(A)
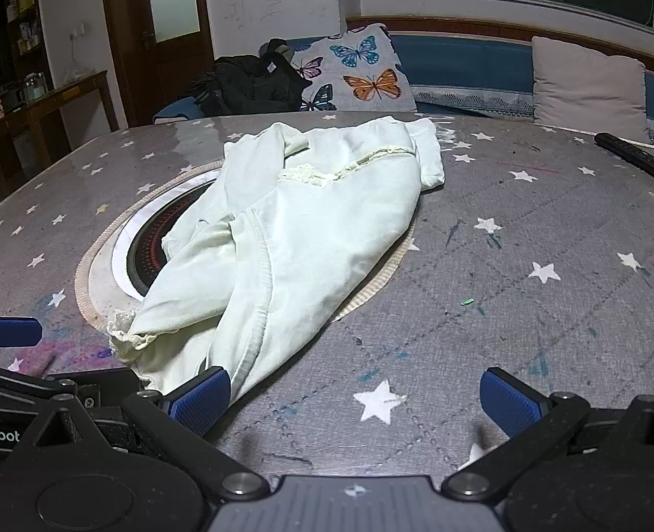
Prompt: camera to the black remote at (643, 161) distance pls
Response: approximately 376 mm

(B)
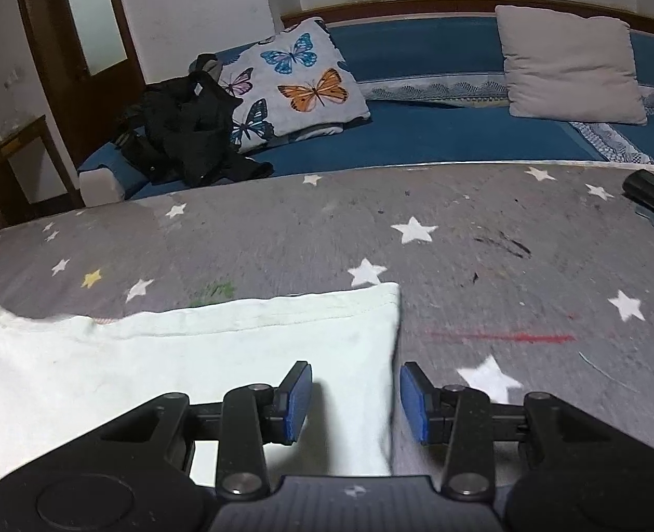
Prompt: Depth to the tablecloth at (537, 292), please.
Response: approximately 194 mm

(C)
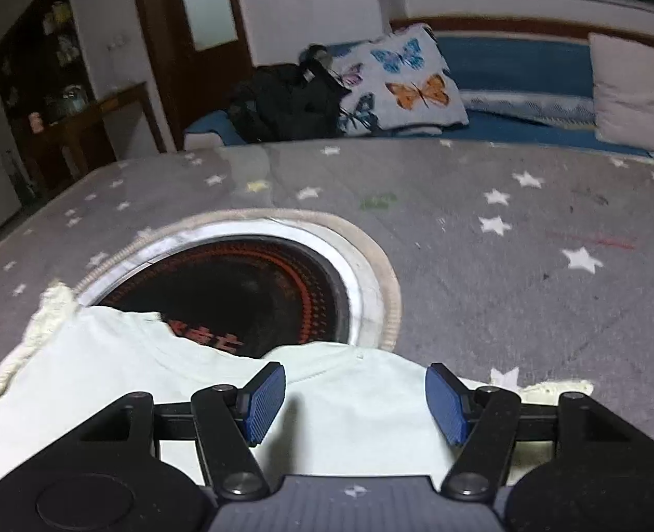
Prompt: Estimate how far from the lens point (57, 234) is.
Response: approximately 469 mm

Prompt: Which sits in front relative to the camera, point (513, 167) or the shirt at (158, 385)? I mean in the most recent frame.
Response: the shirt at (158, 385)

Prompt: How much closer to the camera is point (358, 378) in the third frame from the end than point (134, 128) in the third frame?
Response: 2493 mm

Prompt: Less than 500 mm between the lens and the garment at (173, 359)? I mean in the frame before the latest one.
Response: yes

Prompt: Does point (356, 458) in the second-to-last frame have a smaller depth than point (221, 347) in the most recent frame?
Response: yes

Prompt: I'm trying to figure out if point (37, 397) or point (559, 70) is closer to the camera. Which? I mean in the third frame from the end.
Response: point (37, 397)

